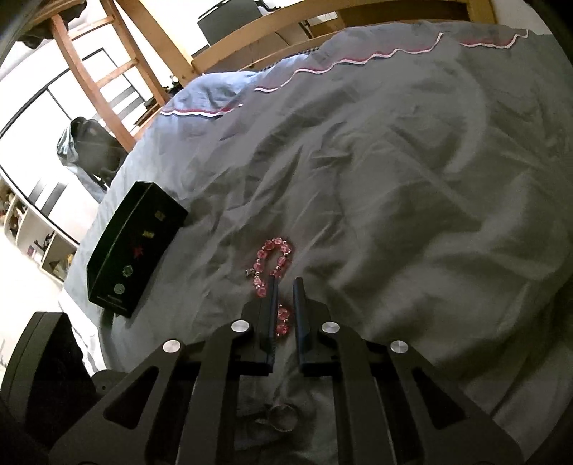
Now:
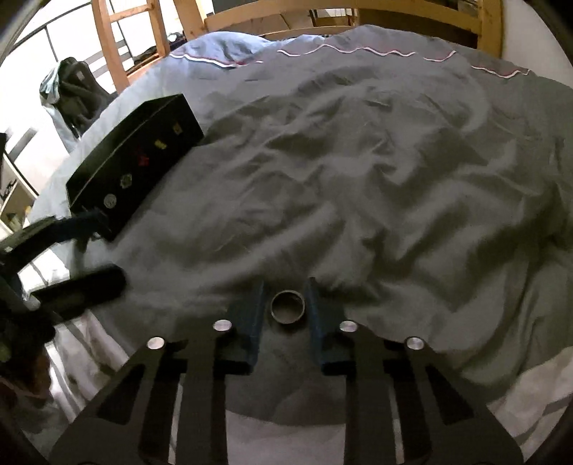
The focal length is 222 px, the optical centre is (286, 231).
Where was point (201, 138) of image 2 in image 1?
[185, 215]
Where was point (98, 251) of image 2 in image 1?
[120, 327]
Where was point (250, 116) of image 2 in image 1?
[216, 196]
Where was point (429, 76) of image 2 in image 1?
[410, 83]
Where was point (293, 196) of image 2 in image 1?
[242, 299]
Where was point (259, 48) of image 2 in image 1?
[241, 87]
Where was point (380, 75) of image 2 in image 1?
[355, 97]
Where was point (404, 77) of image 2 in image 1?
[380, 93]
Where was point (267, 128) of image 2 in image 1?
[226, 214]
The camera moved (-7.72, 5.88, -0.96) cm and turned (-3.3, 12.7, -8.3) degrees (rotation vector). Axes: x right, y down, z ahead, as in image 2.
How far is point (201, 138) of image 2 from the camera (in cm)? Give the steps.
Match in image 1: (185, 215)
Lens distortion: too large to triangulate
Estimated depth ≈ 24.2 cm
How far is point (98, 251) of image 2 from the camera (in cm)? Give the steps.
Match in image 1: (120, 327)
Lens distortion: too large to triangulate
Estimated depth ≈ 17.0 cm
